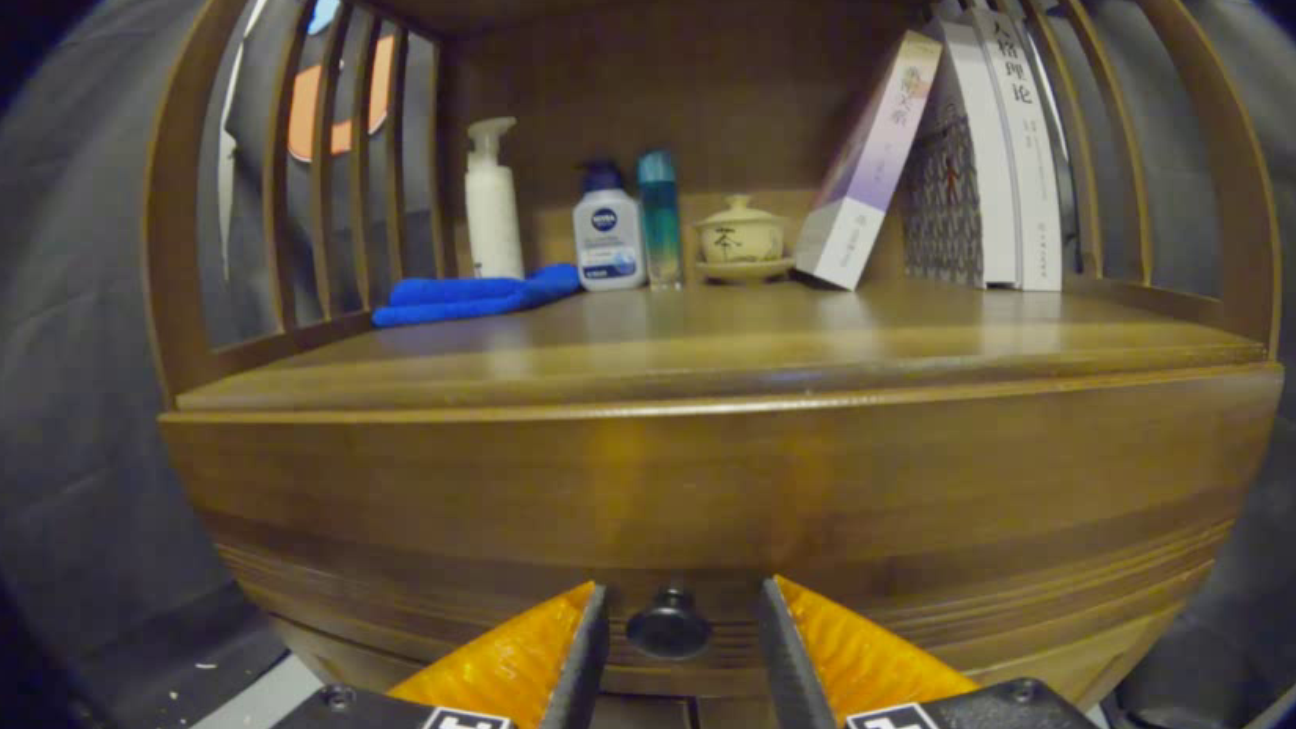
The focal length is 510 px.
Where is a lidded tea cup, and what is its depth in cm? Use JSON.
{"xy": [743, 236], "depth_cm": 38.4}
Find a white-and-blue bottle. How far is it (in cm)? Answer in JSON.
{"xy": [608, 231], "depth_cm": 43.2}
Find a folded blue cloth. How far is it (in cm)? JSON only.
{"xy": [475, 296], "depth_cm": 34.9}
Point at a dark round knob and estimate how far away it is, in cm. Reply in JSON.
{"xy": [669, 626], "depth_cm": 13.0}
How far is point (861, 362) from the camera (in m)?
0.14
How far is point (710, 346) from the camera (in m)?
0.17
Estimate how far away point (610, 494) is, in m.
0.14
